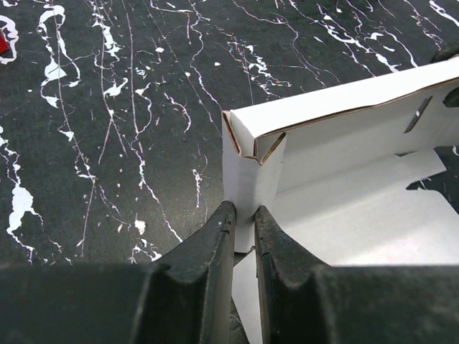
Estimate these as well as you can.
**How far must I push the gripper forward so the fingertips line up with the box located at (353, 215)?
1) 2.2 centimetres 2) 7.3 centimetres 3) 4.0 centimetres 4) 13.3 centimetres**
1)

